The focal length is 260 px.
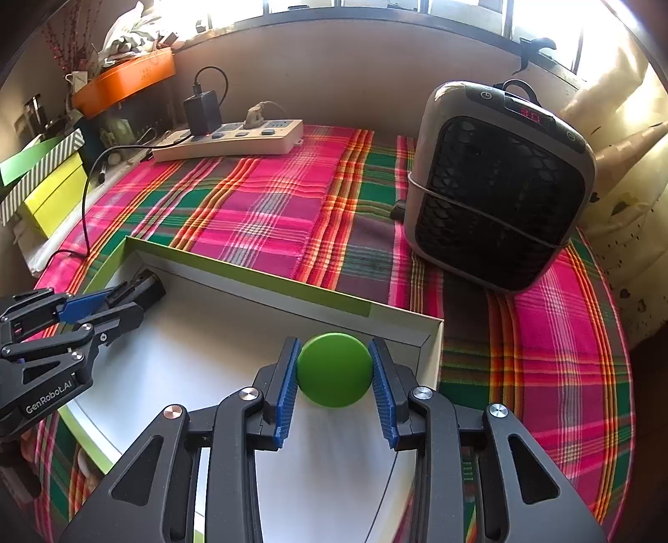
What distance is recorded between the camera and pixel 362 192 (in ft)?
0.800

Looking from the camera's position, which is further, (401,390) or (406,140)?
(406,140)

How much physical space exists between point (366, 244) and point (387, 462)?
0.153m

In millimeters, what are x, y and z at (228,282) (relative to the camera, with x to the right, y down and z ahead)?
(-66, 2, 155)

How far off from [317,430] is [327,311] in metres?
0.066

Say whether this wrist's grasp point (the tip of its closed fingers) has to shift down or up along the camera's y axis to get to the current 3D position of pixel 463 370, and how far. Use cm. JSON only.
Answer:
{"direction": "down", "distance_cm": 2.0}

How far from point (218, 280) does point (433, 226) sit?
5.70 inches

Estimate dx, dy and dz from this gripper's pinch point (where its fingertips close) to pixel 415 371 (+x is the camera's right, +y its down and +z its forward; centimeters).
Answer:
(4.7, 1.6, 0.6)

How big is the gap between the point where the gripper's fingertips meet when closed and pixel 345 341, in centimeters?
2.8

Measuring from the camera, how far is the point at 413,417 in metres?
0.069

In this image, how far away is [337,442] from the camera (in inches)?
4.51

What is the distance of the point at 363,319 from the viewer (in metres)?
0.137

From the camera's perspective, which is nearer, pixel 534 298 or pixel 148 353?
pixel 148 353

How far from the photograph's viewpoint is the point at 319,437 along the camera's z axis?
116mm

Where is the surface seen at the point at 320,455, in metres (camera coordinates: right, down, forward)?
(-0.006, 0.091, 0.110)

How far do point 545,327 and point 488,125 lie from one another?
6.24 inches

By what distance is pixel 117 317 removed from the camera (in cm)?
12.1

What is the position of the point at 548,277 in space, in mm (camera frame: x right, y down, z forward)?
(208, -2, 181)

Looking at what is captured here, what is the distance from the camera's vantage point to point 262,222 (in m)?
0.215

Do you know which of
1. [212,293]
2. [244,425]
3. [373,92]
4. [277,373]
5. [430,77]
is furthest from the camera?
[373,92]

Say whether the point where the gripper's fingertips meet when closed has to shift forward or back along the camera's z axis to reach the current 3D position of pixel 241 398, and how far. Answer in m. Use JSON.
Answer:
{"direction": "back", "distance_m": 0.056}

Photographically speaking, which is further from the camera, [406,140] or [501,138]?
[406,140]

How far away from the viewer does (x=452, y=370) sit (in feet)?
0.453

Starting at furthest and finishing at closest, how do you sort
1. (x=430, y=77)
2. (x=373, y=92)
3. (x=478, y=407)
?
(x=373, y=92) → (x=430, y=77) → (x=478, y=407)

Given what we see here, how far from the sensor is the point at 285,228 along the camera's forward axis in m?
0.211

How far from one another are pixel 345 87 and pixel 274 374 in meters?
0.449

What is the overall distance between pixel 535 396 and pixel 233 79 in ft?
2.084
